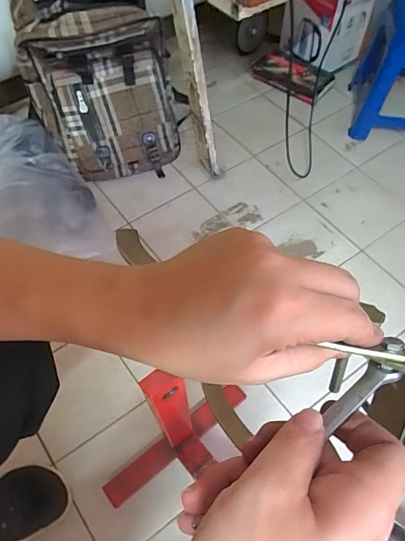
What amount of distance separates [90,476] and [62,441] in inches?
3.41

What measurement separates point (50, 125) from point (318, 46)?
76.5 cm

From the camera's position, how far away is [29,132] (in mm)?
894

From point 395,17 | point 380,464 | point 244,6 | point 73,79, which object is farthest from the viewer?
point 395,17

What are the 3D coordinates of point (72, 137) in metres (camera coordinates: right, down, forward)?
(-0.302, -0.300, 0.949)

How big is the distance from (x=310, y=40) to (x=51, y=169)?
807 millimetres

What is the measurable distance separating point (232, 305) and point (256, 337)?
1.7 centimetres

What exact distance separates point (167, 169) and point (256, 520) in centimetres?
100.5

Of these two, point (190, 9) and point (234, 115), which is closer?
point (190, 9)

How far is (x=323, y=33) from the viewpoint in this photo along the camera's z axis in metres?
1.130

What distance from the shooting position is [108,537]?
573mm

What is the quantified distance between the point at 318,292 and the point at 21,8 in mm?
896

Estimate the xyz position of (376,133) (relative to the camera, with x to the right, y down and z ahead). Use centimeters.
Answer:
(46.5, -35.4, 107.2)

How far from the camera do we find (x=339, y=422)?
17.5 centimetres

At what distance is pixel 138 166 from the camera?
0.995 metres

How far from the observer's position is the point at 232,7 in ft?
2.410

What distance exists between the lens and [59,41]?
771 mm

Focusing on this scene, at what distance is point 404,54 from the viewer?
3.016 feet

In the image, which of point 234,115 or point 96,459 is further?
point 234,115

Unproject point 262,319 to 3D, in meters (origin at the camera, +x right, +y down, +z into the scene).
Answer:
(0.025, 0.021, 0.157)

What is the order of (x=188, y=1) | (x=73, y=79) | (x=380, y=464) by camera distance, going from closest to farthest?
(x=380, y=464)
(x=188, y=1)
(x=73, y=79)

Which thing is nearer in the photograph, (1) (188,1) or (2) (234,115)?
(1) (188,1)

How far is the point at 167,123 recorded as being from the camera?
986 mm
